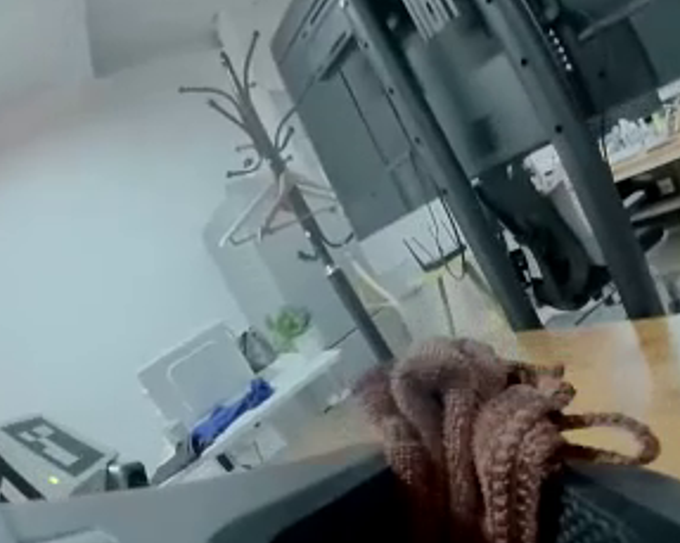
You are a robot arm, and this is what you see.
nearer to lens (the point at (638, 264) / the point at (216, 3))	the point at (638, 264)
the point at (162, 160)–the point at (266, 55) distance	92 cm
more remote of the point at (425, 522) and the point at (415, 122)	the point at (415, 122)
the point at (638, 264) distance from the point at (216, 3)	276 cm
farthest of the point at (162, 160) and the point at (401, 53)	the point at (162, 160)
